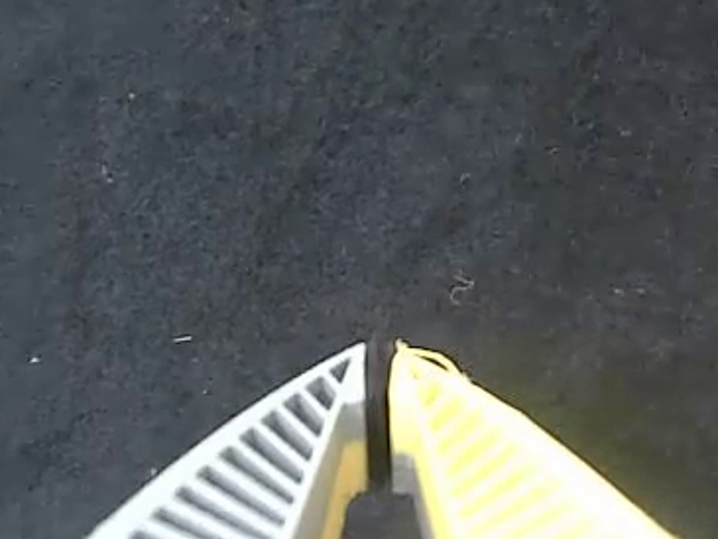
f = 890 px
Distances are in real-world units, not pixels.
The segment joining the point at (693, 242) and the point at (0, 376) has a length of 125 mm.
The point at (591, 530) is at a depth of 92 mm.
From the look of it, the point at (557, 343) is 156 mm from the camera.
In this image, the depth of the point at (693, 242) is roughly 159 mm.
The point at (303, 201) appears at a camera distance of 167 mm.
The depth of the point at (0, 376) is 162 mm.
